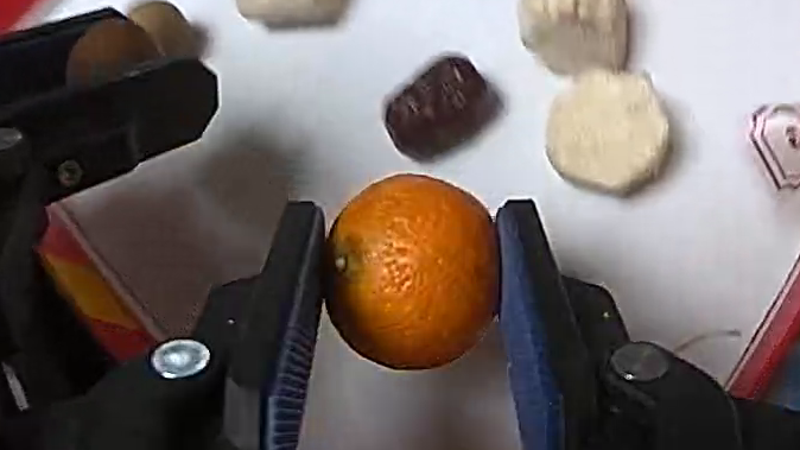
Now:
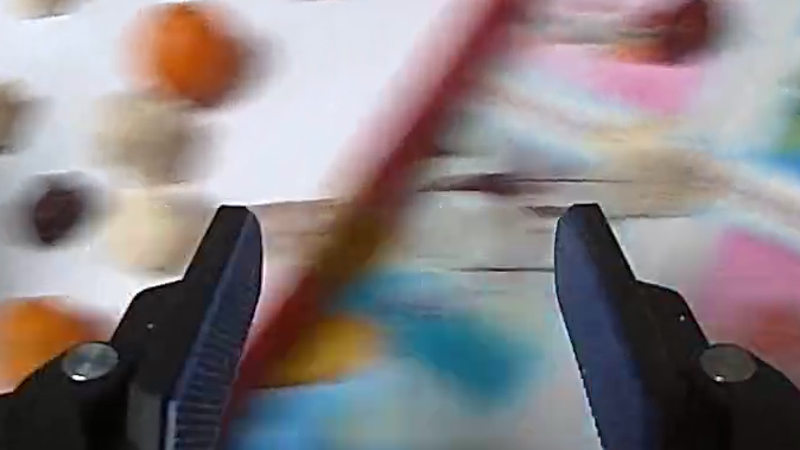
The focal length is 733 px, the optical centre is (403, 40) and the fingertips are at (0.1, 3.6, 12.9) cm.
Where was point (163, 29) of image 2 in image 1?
out of view
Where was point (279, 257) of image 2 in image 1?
out of view
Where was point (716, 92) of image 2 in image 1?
out of view
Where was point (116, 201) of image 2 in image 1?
[552, 93]
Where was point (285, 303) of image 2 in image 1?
out of view
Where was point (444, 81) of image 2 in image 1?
out of view
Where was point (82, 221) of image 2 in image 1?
[499, 119]
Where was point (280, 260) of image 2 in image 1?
out of view
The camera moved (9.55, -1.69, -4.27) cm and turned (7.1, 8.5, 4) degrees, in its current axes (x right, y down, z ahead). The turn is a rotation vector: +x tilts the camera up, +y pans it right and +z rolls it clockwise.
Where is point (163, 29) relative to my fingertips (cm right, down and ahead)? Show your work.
Match in image 1: out of view, so can't triangulate
Depth by eye ≈ 22.0 cm
Right of the camera ≈ -7.5 cm
Down from the camera ≈ -0.4 cm
From the fingertips = (right, down, depth) − fingertips = (-7.5, -0.4, 22.0) − (0.1, 3.6, 12.9) = (-7.6, -4.0, 9.1) cm
Would closing now pinch that exact spot? no
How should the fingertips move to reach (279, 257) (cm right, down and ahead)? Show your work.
Match in image 1: out of view, so can't triangulate
Depth by eye ≈ 16.6 cm
Right of the camera ≈ -2.9 cm
Down from the camera ≈ 5.1 cm
From the fingertips = (right, down, depth) − fingertips = (-2.9, 5.1, 16.6) − (0.1, 3.6, 12.9) = (-3.0, 1.5, 3.7) cm
Would closing now pinch that exact spot? no
